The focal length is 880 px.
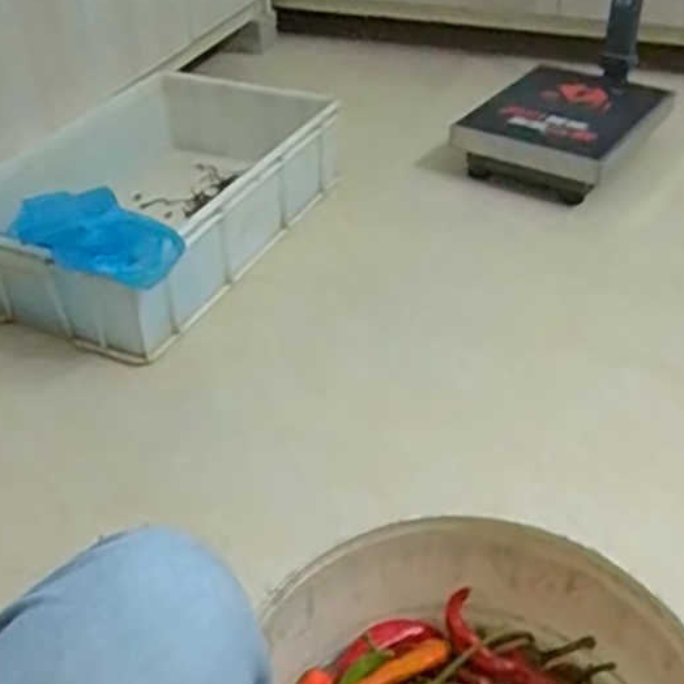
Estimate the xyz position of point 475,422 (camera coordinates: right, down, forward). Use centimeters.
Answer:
(16.9, 10.1, 112.3)

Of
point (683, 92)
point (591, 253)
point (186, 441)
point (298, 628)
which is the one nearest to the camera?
point (298, 628)

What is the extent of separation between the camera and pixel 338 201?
175.2 centimetres

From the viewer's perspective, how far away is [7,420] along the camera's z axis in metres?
1.377

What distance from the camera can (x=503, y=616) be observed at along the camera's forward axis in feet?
2.291

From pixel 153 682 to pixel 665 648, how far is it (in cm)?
37.7

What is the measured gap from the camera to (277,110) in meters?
1.745

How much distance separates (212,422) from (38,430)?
28.4cm

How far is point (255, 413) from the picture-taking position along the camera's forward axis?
1.269 m

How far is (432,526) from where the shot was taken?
65.5 centimetres

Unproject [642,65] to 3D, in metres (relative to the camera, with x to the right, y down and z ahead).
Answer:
(0.687, -0.630, 1.993)

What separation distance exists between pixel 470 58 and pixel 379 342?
122.6 centimetres

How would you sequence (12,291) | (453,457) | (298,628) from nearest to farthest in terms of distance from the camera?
(298,628)
(453,457)
(12,291)

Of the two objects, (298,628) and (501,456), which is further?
(501,456)

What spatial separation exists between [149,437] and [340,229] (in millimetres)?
635

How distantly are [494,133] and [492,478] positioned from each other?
88.9 cm

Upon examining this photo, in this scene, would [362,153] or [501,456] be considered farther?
[362,153]

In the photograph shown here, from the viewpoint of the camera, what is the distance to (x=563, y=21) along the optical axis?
2.099 m

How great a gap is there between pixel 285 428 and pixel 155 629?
853 mm

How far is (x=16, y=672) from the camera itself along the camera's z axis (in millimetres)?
363

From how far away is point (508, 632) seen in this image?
69.5 cm

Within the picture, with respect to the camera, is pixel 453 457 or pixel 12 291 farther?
pixel 12 291

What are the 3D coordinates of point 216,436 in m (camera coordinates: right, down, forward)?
(-0.179, 0.134, 1.261)
